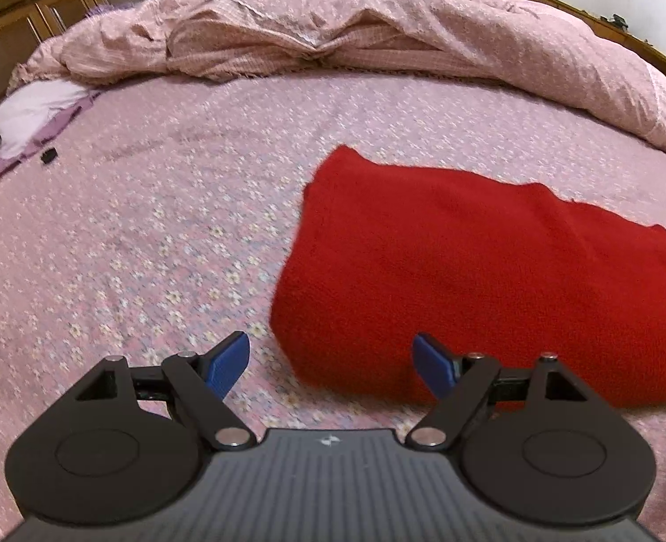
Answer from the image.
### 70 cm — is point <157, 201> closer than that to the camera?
Yes

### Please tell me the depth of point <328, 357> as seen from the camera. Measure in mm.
176 mm

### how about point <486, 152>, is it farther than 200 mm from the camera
Yes

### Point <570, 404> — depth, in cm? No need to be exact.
6 cm

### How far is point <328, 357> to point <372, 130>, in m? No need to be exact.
0.32 m

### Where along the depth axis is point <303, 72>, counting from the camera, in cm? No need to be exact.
52 cm

